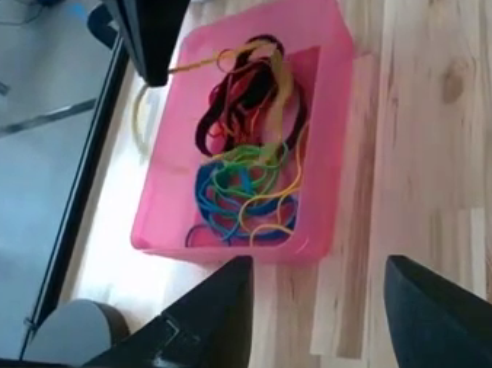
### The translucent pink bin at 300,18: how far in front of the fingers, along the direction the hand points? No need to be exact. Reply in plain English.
The approach-axis offset between the TCP and the translucent pink bin at 300,18 is 41 centimeters.

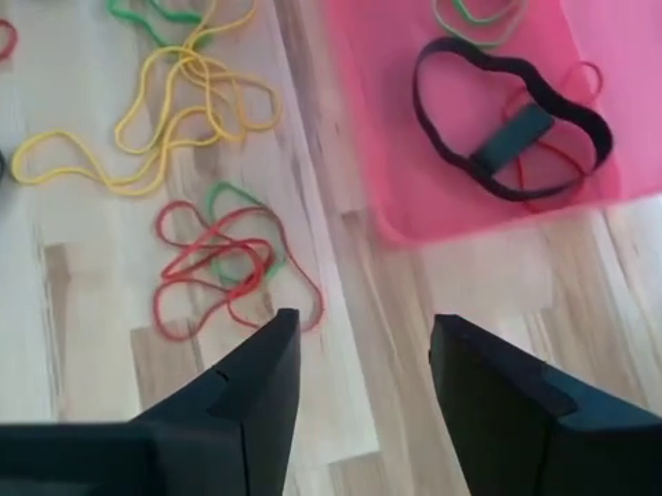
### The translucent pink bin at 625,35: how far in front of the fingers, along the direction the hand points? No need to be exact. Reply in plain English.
The approach-axis offset between the TCP and the translucent pink bin at 625,35 is 24 centimeters.

